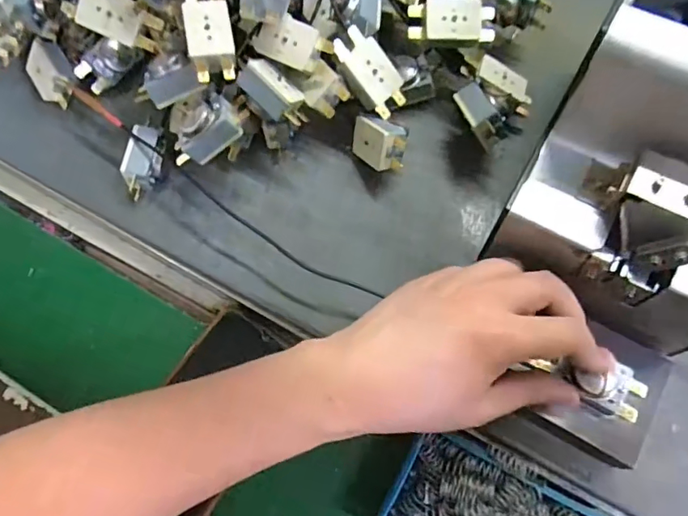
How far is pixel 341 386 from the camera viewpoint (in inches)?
9.60

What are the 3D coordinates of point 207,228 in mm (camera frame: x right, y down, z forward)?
(-97, -21, 357)

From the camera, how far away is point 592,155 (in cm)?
26.8

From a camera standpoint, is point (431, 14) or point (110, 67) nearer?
point (431, 14)

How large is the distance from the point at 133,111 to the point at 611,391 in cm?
38.7

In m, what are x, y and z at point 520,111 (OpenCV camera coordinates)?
(0.125, -0.104, 0.355)

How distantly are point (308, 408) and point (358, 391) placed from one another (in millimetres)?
26

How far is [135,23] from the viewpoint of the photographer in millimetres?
329

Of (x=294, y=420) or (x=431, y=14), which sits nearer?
(x=294, y=420)

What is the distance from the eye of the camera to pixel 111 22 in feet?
1.066

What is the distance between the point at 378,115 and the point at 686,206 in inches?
7.69

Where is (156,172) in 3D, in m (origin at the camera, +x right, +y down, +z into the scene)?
(-0.131, -0.060, 0.354)

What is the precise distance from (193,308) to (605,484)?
0.291m

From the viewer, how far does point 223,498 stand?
32.6cm

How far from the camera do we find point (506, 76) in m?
0.354

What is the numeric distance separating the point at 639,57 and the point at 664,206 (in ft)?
0.222

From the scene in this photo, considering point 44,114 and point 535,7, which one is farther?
point 44,114

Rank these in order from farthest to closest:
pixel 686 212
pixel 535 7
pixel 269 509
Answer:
pixel 535 7 → pixel 269 509 → pixel 686 212

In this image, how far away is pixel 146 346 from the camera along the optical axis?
16.91 inches

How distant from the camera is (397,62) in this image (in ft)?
1.180

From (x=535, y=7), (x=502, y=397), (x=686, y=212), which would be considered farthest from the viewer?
(x=535, y=7)

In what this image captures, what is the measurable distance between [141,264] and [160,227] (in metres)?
0.043

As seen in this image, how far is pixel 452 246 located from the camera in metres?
0.341
